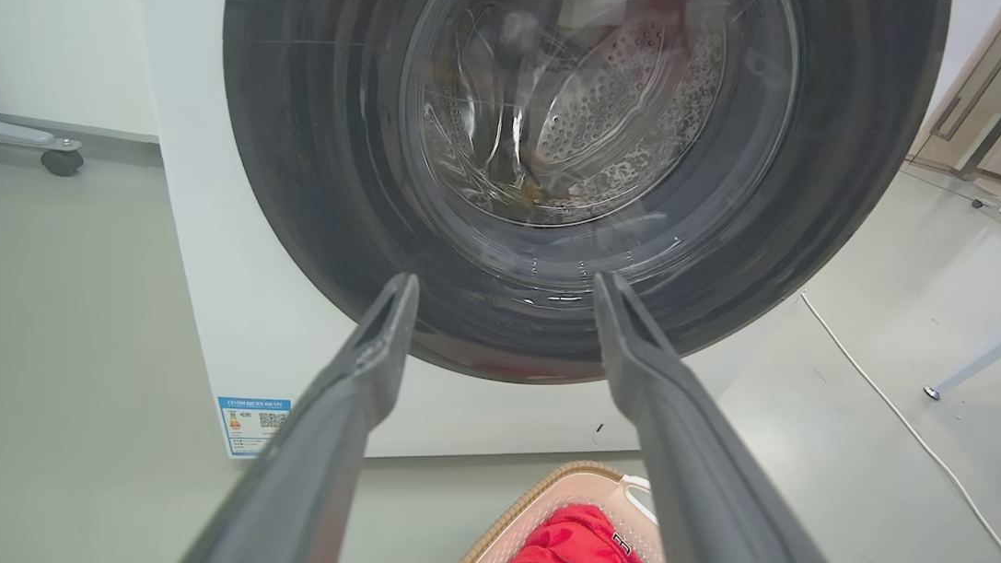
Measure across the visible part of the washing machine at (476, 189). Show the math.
True size ≈ 57.0 cm
Opposite edges: (169, 189), (884, 189)
Size in the image = 884 - 169 = 715 px
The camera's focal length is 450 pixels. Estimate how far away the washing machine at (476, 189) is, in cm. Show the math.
Depth = focal length · true size / size in the image = 450 · 57.0 / 715 = 35.9 cm
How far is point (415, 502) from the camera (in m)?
0.566
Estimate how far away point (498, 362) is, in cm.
41.7
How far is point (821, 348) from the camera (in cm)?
110.8
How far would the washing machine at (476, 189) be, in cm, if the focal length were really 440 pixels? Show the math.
Depth = focal length · true size / size in the image = 440 · 57.0 / 715 = 35.1 cm
